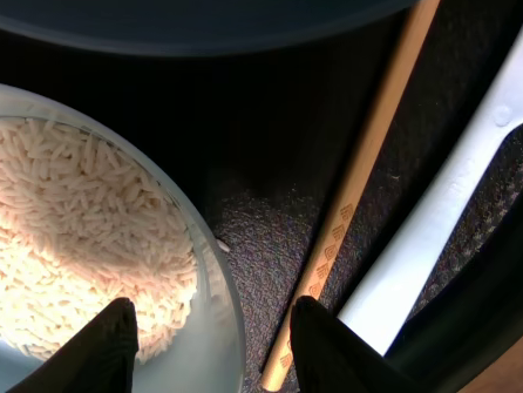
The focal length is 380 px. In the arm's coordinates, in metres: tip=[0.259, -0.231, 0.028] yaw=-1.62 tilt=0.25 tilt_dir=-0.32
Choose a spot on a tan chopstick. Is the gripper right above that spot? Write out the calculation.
Tan chopstick: at (338, 218)
Where the gripper would land: (207, 279)
Gap right in the picture ≈ 0.041 m
Gap up in the picture ≈ 0.016 m
Picture right, in the arm's axes = (cos(yaw), sin(yaw)) = (cos(-1.62), sin(-1.62)) = (-0.049, -0.999)
Picture up, in the arm's axes = (-sin(yaw), cos(yaw)) = (0.999, -0.049)
Move = gap right × picture right + gap up × picture up = 0.041 × (-0.049, -0.999) + 0.016 × (0.999, -0.049) = (0.014, -0.042) m
New position = tip + move = (0.259, -0.231) + (0.014, -0.042) = (0.273, -0.273) m
Distance to move = √(0.014² + (-0.042)²) = 0.044 m
Lined up (within 0.02 m)? 0.044 ≥ 0.02, so no
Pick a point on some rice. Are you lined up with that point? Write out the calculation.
Rice: at (26, 229)
Where the gripper would land: (207, 279)
Gap right in the picture ≈ -0.053 m
Gap up in the picture ≈ 0.015 m
Picture right, in the arm's axes = (cos(yaw), sin(yaw)) = (cos(-1.62), sin(-1.62)) = (-0.049, -0.999)
Picture up, in the arm's axes = (-sin(yaw), cos(yaw)) = (0.999, -0.049)
Move = gap right × picture right + gap up × picture up = -0.053 × (-0.049, -0.999) + 0.015 × (0.999, -0.049) = (0.018, 0.052) m
New position = tip + move = (0.259, -0.231) + (0.018, 0.052) = (0.277, -0.179) m
Distance to move = √(0.018² + 0.052²) = 0.055 m
Lined up (within 0.02 m)? 0.055 ≥ 0.02, so no
